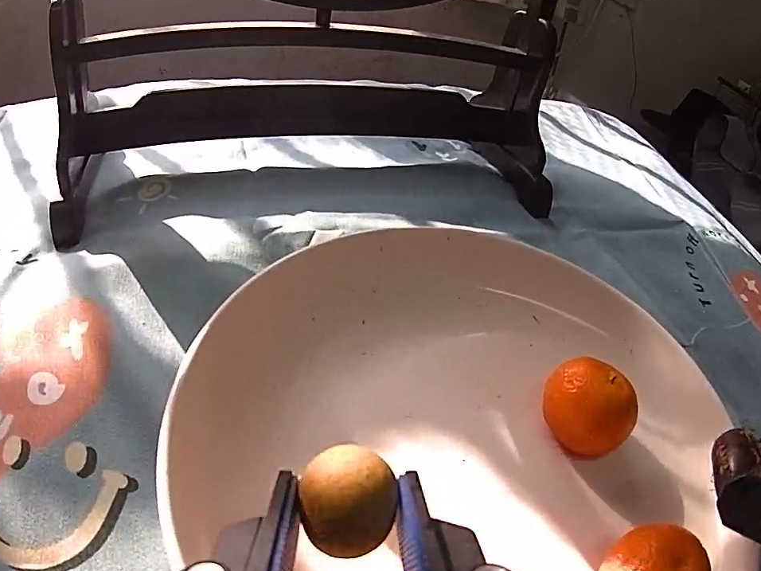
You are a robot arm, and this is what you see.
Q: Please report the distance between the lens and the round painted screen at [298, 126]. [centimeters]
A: about 32.2 cm
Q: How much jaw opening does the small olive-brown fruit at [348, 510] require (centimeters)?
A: about 2.3 cm
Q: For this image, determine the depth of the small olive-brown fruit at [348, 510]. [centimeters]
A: about 10.6 cm
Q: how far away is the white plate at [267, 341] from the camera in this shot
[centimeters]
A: about 20.1 cm
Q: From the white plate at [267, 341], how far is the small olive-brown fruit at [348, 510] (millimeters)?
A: about 109 mm
